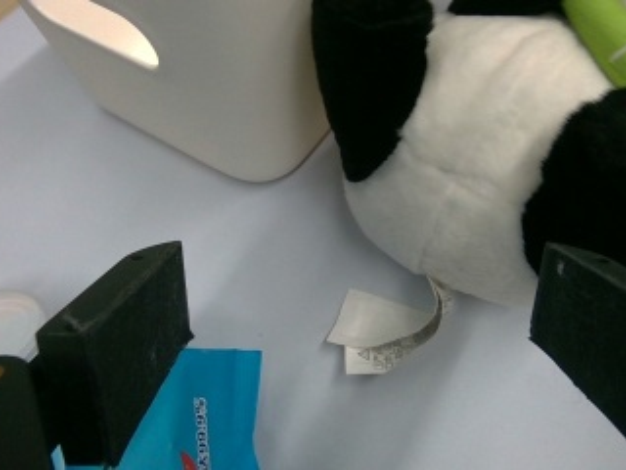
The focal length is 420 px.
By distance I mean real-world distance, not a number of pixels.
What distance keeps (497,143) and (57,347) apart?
5.60 inches

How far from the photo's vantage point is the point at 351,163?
185 millimetres

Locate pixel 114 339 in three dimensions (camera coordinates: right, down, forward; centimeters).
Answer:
(-3.2, 1.7, 6.9)

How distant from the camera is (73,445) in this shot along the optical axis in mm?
68

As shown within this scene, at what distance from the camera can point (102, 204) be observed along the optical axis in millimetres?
258

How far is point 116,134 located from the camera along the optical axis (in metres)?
0.283

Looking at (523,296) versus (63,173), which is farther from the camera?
(63,173)

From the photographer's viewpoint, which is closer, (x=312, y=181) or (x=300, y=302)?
(x=300, y=302)

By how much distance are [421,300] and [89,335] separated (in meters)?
0.184

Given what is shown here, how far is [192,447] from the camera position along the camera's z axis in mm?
155

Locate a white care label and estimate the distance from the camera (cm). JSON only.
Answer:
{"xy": [388, 331], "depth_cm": 21.6}

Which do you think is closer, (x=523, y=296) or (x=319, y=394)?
(x=523, y=296)

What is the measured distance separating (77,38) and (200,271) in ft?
0.432

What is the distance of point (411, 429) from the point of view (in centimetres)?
19.5

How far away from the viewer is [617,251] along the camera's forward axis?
0.112 metres

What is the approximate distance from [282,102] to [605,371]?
0.521 feet

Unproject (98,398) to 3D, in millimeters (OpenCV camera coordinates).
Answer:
(-33, 25, 66)

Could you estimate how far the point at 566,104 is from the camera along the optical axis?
0.144 metres
